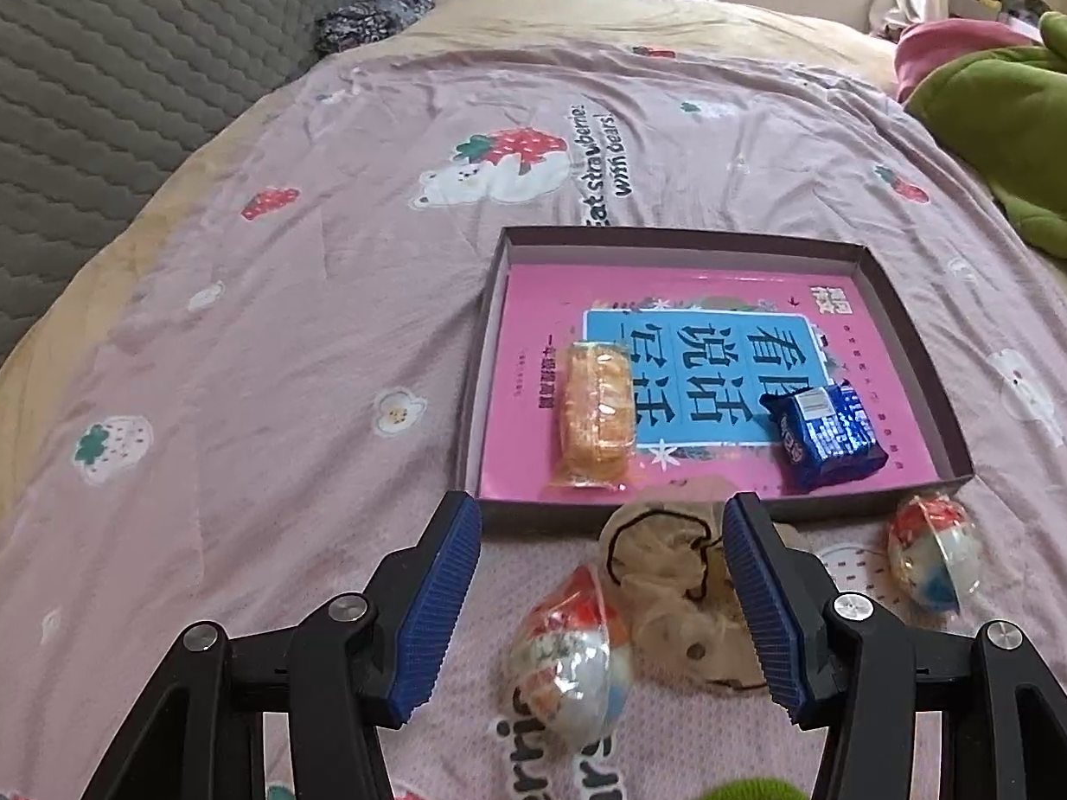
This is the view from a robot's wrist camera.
Question: Am I right that the orange snack packet is wider than 9 cm? (Y/N)
Answer: N.

Question: Checking: how far is the beige pouch at column 675, row 585 from the orange snack packet at column 598, row 412 (centimeters)?
Answer: Straight line: 10.7 cm.

Question: Which one is less deep in the scene, the tray or the orange snack packet?
Answer: The orange snack packet.

